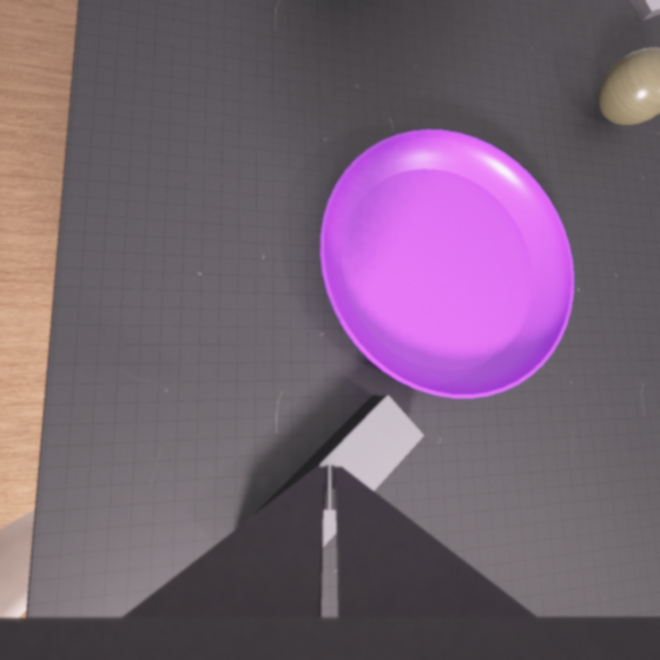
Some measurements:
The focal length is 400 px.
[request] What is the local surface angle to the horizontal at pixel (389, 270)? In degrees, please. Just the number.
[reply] 0
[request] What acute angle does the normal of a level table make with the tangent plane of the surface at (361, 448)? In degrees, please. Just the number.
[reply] 90
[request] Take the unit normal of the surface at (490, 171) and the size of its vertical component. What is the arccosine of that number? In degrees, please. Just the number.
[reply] 42
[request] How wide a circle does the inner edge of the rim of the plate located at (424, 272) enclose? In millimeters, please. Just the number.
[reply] 144
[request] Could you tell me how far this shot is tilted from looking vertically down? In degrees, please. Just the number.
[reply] 16
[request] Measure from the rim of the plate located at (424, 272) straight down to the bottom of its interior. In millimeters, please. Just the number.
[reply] 15
